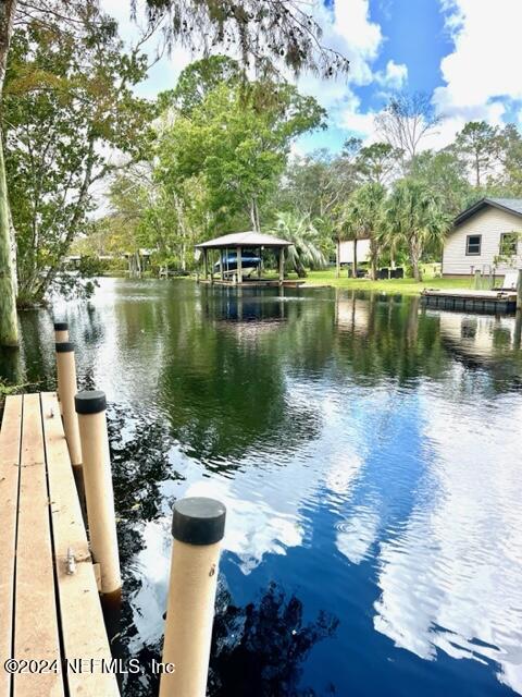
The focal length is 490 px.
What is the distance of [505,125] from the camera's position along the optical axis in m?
51.1

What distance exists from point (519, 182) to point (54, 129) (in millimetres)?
43958

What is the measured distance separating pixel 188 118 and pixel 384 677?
42.5 m

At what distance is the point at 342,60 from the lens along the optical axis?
712 centimetres

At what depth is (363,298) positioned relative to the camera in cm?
2188

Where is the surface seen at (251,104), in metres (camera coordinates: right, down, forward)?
(-0.15, -3.90, 7.81)

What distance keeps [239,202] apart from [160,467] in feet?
110

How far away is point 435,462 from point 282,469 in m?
1.59

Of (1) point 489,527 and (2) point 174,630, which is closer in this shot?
(2) point 174,630

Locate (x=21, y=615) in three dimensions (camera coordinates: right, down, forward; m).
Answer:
(-1.02, 1.14, 2.08)

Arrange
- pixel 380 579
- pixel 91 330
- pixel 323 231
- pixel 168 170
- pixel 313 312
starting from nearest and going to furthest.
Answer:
pixel 380 579 → pixel 91 330 → pixel 313 312 → pixel 168 170 → pixel 323 231

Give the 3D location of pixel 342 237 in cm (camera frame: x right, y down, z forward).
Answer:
(523, -713, 3158)

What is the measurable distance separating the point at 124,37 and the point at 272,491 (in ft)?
42.3

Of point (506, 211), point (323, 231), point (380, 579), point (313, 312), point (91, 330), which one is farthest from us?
point (323, 231)

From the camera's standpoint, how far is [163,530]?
381cm

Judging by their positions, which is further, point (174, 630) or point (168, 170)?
point (168, 170)

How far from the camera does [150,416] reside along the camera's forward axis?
641 cm

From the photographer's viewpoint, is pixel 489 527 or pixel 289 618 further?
pixel 489 527

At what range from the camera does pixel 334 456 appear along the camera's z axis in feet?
17.0

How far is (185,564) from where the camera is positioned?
1.38m

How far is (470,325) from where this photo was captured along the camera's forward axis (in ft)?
46.6

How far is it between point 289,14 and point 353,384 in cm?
561

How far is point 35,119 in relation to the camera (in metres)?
14.8
